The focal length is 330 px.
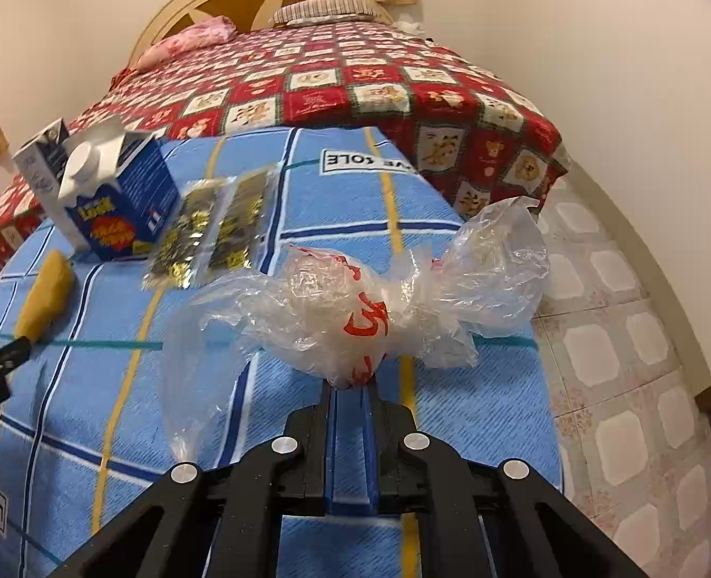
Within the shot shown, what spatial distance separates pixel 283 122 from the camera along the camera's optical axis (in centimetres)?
40.7

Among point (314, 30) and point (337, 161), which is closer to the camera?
point (337, 161)

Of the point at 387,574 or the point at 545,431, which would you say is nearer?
the point at 387,574

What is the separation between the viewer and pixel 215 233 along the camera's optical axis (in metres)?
0.22

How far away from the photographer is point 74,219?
198mm

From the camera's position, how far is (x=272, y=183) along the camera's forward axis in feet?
0.82

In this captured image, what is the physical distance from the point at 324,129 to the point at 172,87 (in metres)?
0.76

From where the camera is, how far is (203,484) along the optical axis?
2.42 inches

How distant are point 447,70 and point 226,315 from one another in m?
0.64

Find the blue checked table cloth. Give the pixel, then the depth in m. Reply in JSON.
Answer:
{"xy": [295, 561], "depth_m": 0.092}

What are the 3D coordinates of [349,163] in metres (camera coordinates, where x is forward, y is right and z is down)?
(0.254, -0.005, -0.103)

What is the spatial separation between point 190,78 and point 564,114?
1.64 meters

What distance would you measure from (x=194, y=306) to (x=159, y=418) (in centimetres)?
8.6

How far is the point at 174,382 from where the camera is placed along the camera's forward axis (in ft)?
0.36

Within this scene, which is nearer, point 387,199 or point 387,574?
point 387,574

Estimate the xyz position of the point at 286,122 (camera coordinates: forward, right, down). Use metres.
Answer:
(0.407, -0.094, -0.234)

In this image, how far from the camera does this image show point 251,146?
29.1 cm

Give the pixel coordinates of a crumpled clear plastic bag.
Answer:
(359, 308)

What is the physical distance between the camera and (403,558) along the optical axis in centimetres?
9.1
